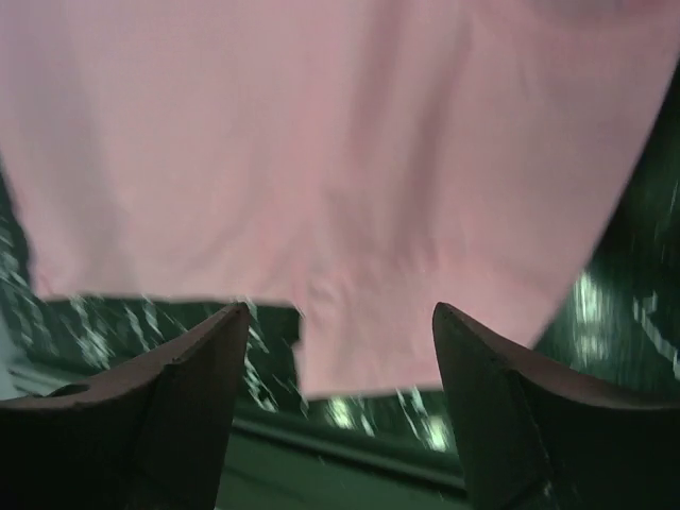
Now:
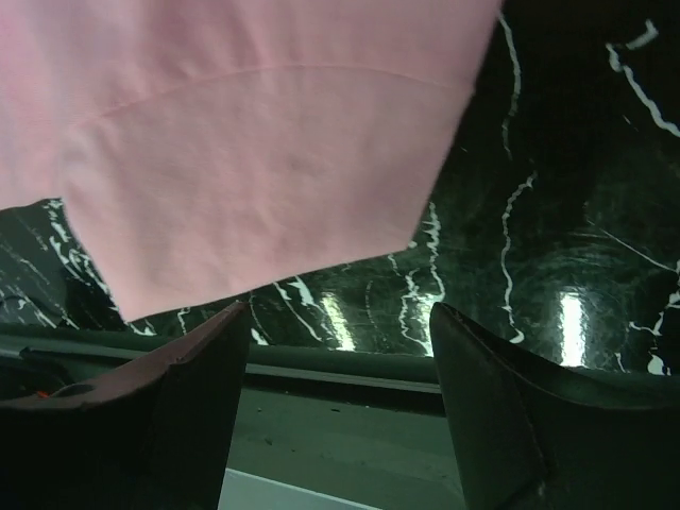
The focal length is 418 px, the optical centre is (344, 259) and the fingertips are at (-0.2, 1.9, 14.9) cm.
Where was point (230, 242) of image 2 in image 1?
[388, 359]
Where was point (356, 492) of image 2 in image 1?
out of view
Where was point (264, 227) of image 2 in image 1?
[410, 353]
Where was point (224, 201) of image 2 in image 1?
[395, 336]
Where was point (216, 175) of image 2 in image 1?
[396, 322]
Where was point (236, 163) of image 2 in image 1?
[410, 317]
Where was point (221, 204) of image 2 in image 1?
[392, 337]
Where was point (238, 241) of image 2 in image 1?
[393, 359]
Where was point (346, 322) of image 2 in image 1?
[445, 430]
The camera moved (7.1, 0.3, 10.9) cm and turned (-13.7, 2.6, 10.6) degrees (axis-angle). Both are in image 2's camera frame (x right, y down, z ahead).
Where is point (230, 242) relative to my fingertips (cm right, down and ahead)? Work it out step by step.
Same point in image 1: (388, 359)
Lens distortion: small
Corrected for the turn = (388, 359) rotated by (13.7, -2.6, -10.6) degrees = (376, 250)
Parallax in x = 376 - 230 = 146 px
Pixels from centre = 376 - 344 = 32 px
Depth = (focal length × move right - pixels from centre × move ahead) / parallax = (418 × 7.1 - 32 × 10.9) / 146 = (2967.8 - 348.8) / 146 = 2619 / 146 = 17.9 cm
Right of the camera = (x - centre x) × depth / focal length = (230 - 344) × 17.9 / 418 = -4.9 cm
Down from the camera = (y - centre y) × depth / focal length = (242 - 259) × 17.9 / 418 = -0.7 cm
Offset = (right, down, depth) - fingertips = (-4.9, -0.7, 17.9) - (-0.2, 1.9, 14.9) = (-4.7, -2.6, 3.0) cm
Between the fingers? no
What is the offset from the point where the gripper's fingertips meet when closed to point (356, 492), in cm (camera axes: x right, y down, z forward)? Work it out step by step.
Same point in image 1: out of view, so can't triangulate
Estimated depth ≈ 30.6 cm
Right of the camera = (x - centre x) × depth / focal length = (356 - 344) × 30.6 / 418 = 0.9 cm
Down from the camera = (y - centre y) × depth / focal length = (492 - 259) × 30.6 / 418 = 17.1 cm
Offset = (right, down, depth) - fingertips = (0.9, 17.1, 30.6) - (-0.2, 1.9, 14.9) = (1.1, 15.2, 15.7) cm
Between the fingers? no
